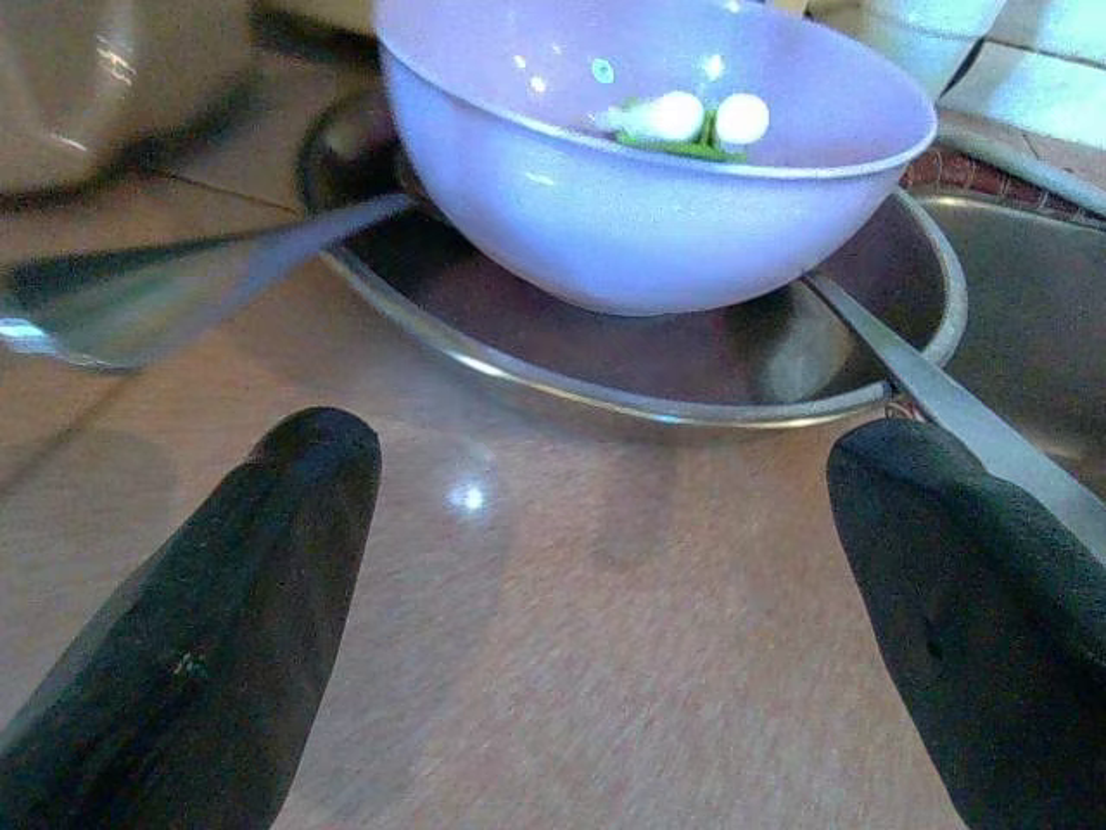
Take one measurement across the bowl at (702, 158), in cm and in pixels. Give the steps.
Actual size ≈ 10.9 cm
Edges: (405, 158), (915, 158)
Size in pixels = 915 - 405 = 510 px
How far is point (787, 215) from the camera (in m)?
0.134
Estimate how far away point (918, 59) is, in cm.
28.5
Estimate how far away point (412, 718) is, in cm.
12.1
